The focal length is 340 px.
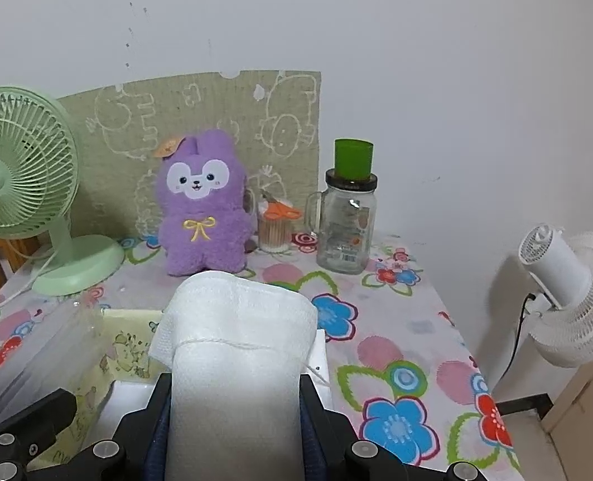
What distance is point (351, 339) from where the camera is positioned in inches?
14.91

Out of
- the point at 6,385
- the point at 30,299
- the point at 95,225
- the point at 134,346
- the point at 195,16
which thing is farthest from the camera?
the point at 95,225

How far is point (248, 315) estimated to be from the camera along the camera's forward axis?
0.388 feet

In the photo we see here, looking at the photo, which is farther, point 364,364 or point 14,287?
point 14,287

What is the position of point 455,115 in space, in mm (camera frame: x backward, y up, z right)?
(-546, 231, 291)

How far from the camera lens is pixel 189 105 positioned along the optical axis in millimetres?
505

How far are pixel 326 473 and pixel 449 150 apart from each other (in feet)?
2.033

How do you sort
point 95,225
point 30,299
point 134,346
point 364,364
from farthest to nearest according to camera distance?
point 95,225 > point 30,299 > point 364,364 > point 134,346

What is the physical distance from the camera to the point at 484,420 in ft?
0.912

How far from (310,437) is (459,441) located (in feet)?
0.883

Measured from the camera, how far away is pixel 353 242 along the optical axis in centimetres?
47.3

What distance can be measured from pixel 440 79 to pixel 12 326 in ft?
2.551

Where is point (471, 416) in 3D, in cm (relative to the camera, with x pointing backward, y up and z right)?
(-28.4, -16.5, 18.7)

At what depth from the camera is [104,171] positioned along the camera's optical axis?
0.531 m

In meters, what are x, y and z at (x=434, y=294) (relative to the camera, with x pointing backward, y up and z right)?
(-0.468, -0.071, 0.202)

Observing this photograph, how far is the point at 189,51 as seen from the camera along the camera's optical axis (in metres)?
0.465

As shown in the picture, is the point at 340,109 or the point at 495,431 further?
the point at 340,109

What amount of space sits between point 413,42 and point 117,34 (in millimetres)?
473

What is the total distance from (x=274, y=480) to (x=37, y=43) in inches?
26.91

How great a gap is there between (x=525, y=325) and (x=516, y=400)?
707 mm

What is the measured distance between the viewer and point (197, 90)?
495 millimetres

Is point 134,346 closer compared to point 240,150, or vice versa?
point 134,346

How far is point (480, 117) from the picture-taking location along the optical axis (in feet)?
1.794
